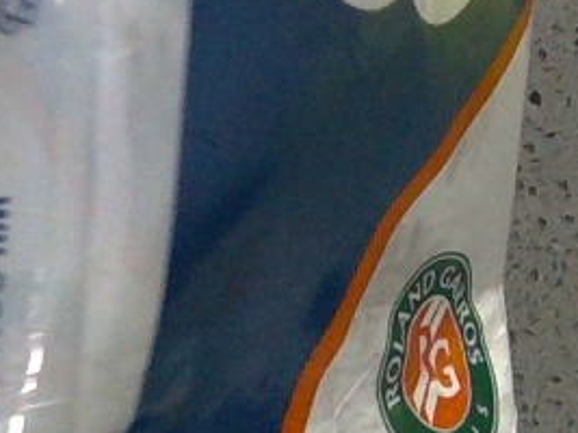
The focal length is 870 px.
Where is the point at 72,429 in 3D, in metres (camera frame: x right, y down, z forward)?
(-0.017, 0.017, 0.069)

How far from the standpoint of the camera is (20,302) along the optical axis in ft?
0.215

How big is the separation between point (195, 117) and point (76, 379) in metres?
0.023

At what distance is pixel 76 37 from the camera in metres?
0.063

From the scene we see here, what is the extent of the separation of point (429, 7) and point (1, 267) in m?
0.053

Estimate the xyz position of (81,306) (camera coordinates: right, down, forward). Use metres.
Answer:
(-0.016, 0.007, 0.066)

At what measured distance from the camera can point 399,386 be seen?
0.103 meters

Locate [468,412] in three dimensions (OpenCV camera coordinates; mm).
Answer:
(22, 25, 111)

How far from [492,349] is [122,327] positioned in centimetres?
6.3

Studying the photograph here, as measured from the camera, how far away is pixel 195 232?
0.071 m

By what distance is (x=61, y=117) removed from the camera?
2.51 inches

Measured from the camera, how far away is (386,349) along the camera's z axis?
0.334ft

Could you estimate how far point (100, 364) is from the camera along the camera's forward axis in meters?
0.068

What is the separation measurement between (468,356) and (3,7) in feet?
0.245

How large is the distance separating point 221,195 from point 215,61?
0.011 m

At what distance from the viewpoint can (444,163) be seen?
0.103 meters

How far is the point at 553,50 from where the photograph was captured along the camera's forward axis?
0.167m
